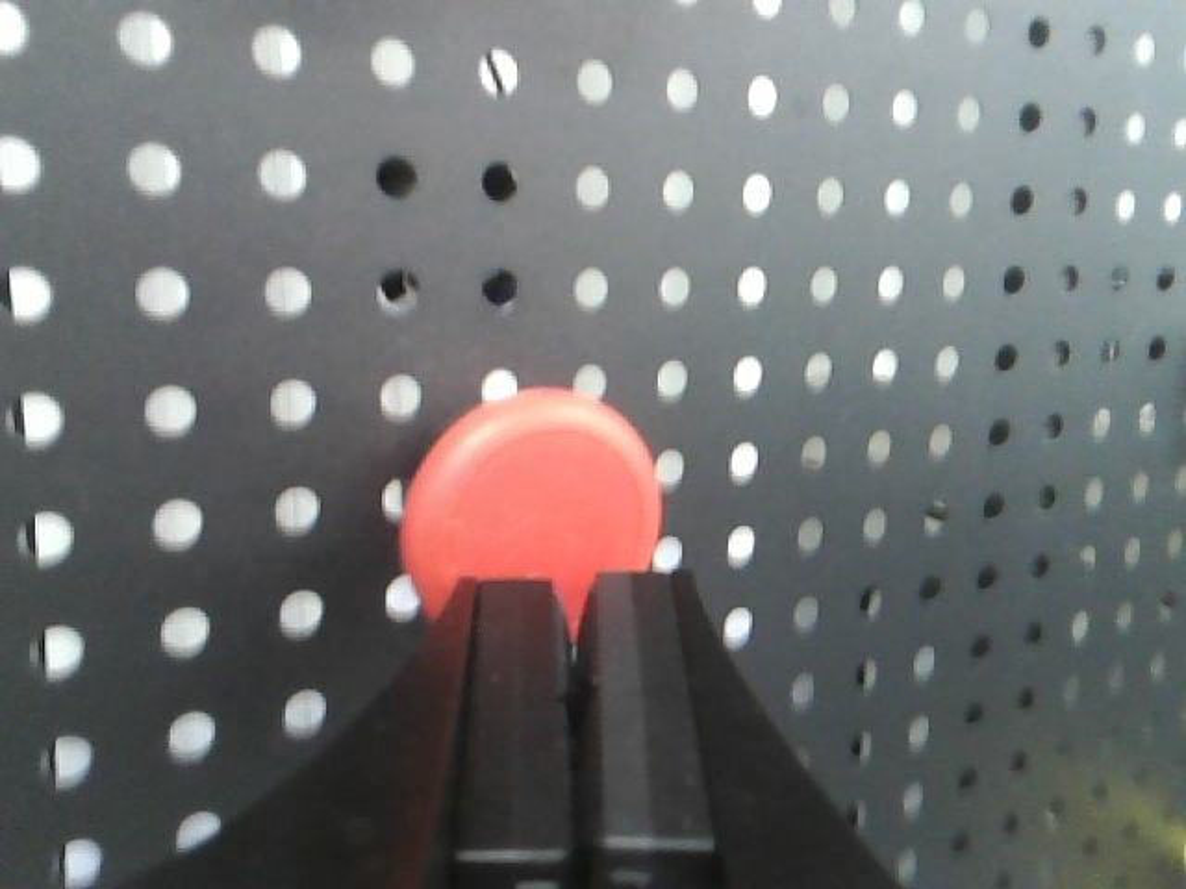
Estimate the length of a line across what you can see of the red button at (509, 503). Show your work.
Actual size ≈ 4.1 cm
Opposite edges: (408, 489), (661, 526)
Size in the image = √((661 − 408)² + (526 − 489)²) = 256 px
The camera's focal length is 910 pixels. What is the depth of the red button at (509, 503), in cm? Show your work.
Distance = focal length × actual size ÷ size in the image = 910 × 4.1 ÷ 256 = 14.6 cm
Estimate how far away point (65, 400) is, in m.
0.133
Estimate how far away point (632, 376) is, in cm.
17.0
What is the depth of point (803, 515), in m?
0.189
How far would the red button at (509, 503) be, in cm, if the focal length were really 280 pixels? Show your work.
Distance = focal length × actual size ÷ size in the image = 280 × 4.1 ÷ 256 = 4.5 cm
